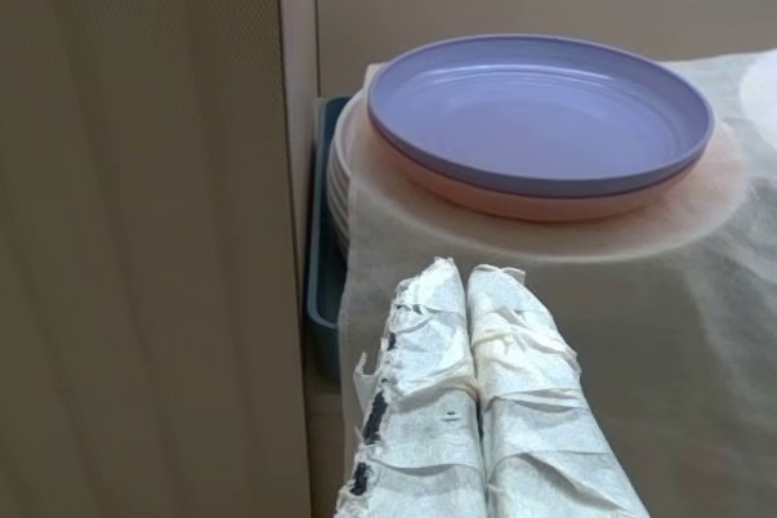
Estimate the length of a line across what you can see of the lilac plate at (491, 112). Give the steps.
True size ≈ 19.2 cm
Edge pixels: (369, 103), (711, 129)
Size in pixels = √((711 − 369)² + (129 − 103)²) = 343 px
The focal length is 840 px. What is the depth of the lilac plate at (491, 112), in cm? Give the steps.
Depth = focal length × true size / size in pixels = 840 × 19.2 / 343 = 47.0 cm
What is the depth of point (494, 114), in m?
0.50
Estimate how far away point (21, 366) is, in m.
0.39
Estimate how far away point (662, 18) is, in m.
0.68
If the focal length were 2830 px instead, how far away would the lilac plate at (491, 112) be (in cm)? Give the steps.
Depth = focal length × true size / size in pixels = 2830 × 19.2 / 343 = 158.4 cm
